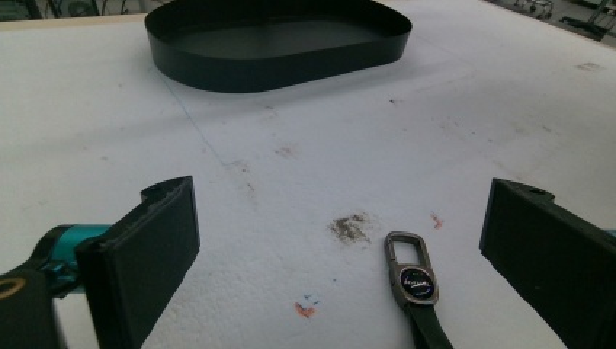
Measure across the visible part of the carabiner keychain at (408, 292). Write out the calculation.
Real size ≈ 2.1 cm
Edges: (393, 297), (436, 286)
Size in pixels = √((436 - 393)² + (297 - 286)²) = 44 px
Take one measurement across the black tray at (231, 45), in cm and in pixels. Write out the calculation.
Real size ≈ 25.2 cm
Edges: (151, 46), (404, 46)
Size in pixels = 404 - 151 = 253 px
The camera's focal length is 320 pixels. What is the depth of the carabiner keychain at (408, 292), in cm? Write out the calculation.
Distance = focal length × real size / size in pixels = 320 × 2.1 / 44 = 15.3 cm
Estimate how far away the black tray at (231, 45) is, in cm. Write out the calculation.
Distance = focal length × real size / size in pixels = 320 × 25.2 / 253 = 31.9 cm
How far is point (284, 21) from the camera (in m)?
0.398
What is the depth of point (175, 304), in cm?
13.7
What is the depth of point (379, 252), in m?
0.170
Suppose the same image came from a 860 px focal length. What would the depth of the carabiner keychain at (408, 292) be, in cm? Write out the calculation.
Distance = focal length × real size / size in pixels = 860 × 2.1 / 44 = 41.0 cm
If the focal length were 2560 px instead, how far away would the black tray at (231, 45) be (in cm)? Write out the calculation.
Distance = focal length × real size / size in pixels = 2560 × 25.2 / 253 = 255.0 cm
